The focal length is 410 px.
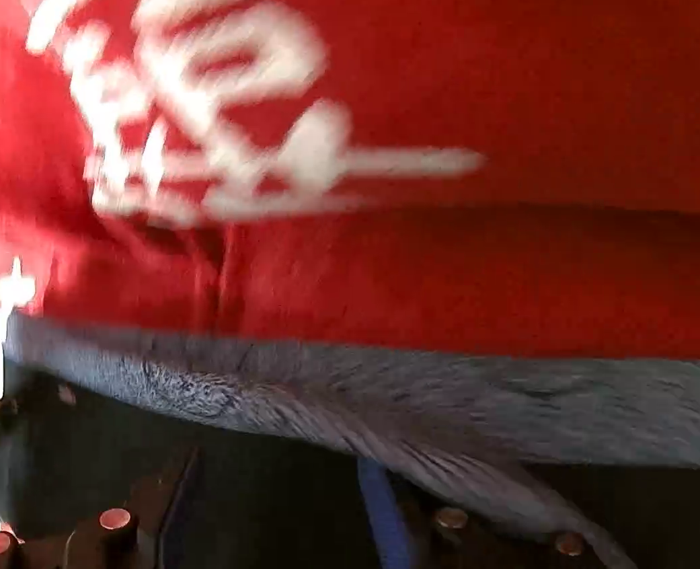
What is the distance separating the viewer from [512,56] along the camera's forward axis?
71 millimetres

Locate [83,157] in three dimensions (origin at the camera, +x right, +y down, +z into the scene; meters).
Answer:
(-0.114, -0.061, 0.149)

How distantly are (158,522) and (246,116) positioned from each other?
0.353ft

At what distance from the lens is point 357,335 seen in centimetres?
14.6

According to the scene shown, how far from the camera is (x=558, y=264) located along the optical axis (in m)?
0.12

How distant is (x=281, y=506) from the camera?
0.13 meters

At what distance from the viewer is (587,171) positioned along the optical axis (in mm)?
86

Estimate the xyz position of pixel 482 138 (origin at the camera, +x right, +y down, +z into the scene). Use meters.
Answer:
(0.031, -0.034, 0.088)

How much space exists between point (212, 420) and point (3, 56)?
0.592 ft

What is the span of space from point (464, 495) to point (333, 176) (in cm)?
9.1

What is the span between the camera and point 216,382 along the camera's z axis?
5.80 inches

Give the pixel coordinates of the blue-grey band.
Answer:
(427, 401)

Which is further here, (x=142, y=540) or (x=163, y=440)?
(x=163, y=440)

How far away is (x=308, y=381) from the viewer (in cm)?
13.8

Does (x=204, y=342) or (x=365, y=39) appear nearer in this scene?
(x=365, y=39)

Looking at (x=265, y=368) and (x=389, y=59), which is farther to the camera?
(x=265, y=368)

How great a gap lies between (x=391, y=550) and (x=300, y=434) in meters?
0.06

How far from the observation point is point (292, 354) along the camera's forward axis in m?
0.14
